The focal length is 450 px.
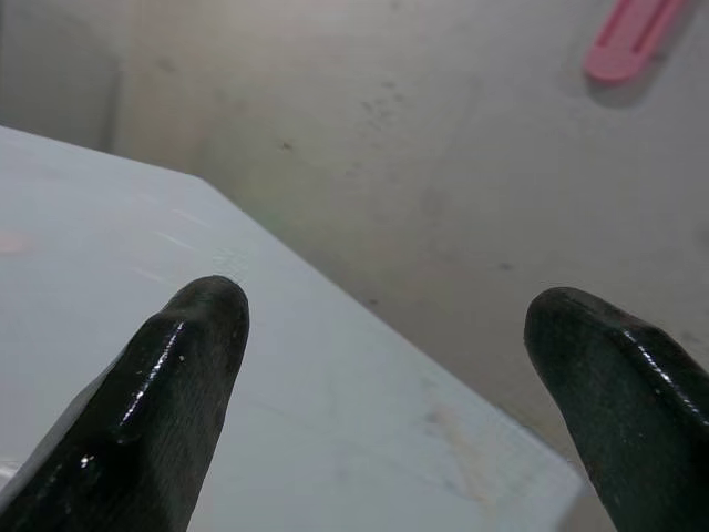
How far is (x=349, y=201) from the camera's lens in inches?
35.11

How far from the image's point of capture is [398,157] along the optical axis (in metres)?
0.84

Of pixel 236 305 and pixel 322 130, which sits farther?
pixel 322 130

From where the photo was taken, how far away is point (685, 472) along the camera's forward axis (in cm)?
6.0

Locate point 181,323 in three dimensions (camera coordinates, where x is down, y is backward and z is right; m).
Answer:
(0.010, -0.074, -0.030)

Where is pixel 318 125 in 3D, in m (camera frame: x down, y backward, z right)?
(-0.293, -0.946, -0.090)

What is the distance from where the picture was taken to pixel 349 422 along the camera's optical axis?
1.066 ft

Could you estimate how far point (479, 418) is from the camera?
0.42 metres

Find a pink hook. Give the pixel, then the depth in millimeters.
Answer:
(626, 39), 639 millimeters

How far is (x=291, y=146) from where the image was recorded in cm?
98.6

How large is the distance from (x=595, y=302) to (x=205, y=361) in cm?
7.3

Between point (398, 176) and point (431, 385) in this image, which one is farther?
point (398, 176)

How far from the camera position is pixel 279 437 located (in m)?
0.28

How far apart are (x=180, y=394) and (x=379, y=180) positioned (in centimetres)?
81.8

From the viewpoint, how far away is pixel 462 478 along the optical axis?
1.042 feet

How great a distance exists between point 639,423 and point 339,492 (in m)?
0.22

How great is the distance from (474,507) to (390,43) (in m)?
0.82

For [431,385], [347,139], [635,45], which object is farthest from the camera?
[347,139]
